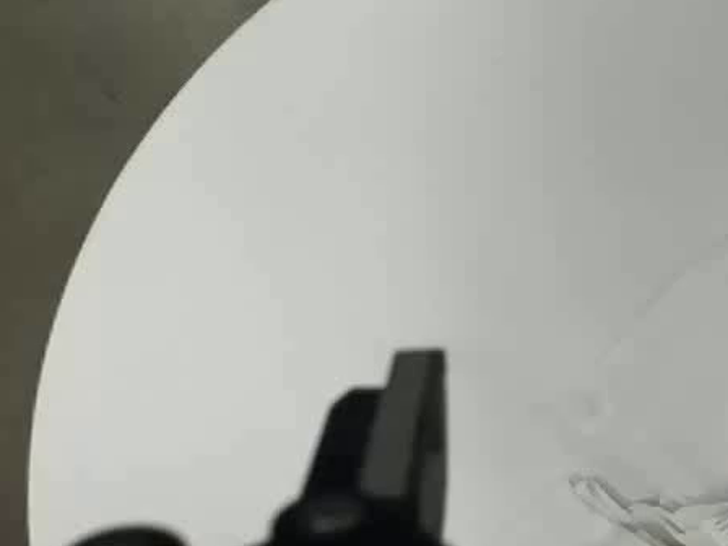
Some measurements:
Q: So how far away from us is the round white table at (476, 129) in this picture?
A: approx. 26.9 inches
Q: So how far away from us is the surface at (519, 190) in this picture?
A: approx. 27.1 inches
Q: So how far away from us is the surface at (411, 540) in this picture?
A: approx. 4.4 inches
